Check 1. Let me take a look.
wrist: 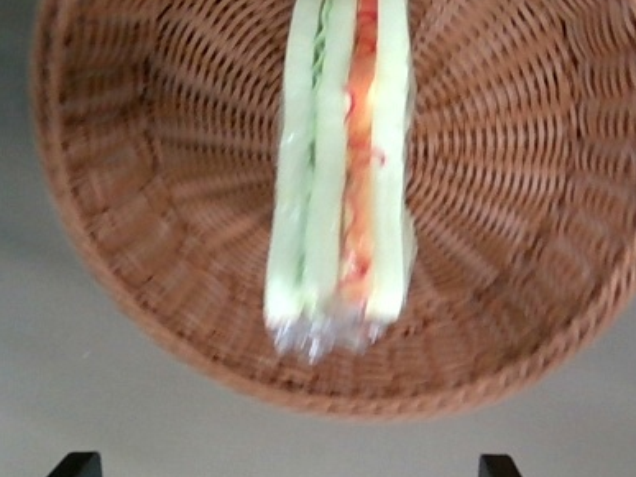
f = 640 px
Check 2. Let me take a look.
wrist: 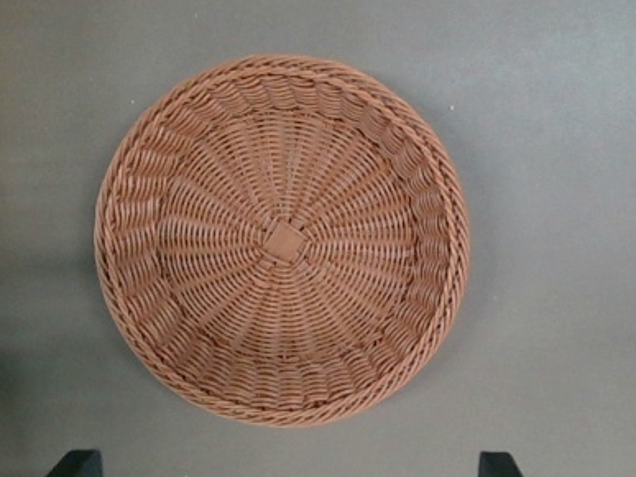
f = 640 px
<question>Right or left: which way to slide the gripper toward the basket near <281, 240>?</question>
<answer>left</answer>
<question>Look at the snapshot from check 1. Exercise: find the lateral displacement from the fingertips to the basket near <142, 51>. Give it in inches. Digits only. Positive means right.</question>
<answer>-3</answer>
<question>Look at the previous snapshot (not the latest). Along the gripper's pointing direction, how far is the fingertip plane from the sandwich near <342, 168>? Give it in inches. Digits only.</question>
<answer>4</answer>
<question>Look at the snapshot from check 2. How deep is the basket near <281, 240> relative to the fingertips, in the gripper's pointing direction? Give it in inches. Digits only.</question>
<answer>15</answer>
